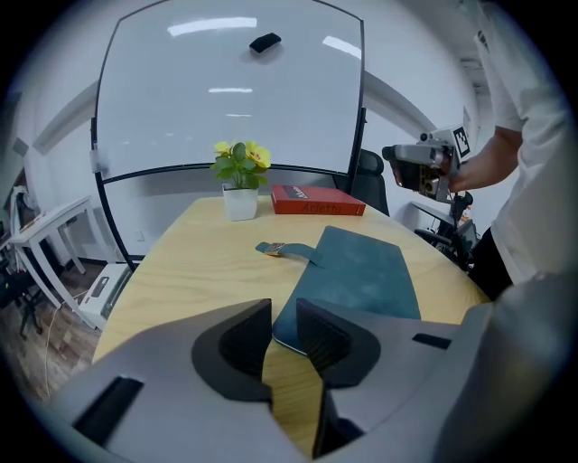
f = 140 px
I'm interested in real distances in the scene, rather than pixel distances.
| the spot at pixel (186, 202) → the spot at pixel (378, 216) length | 1.04 m |
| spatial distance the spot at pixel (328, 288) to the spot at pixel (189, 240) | 0.24 m |
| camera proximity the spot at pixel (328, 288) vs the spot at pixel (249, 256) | the spot at pixel (328, 288) |
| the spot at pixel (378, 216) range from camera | 0.40 m |
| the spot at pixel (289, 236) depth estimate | 0.25 m |
